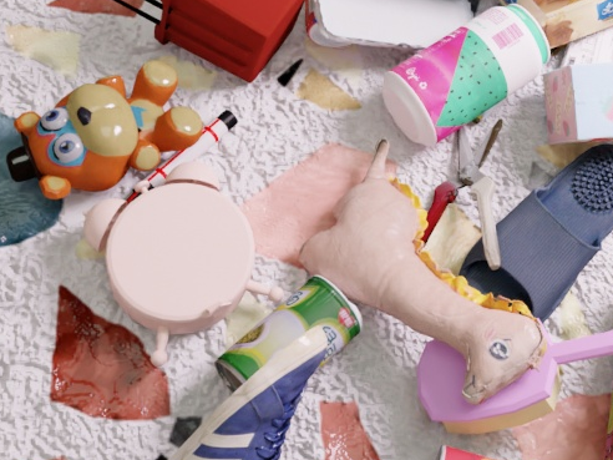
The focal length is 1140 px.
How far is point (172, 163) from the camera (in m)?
1.107
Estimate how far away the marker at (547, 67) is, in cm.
124.1
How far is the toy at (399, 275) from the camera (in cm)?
104.9
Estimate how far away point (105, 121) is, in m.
1.037
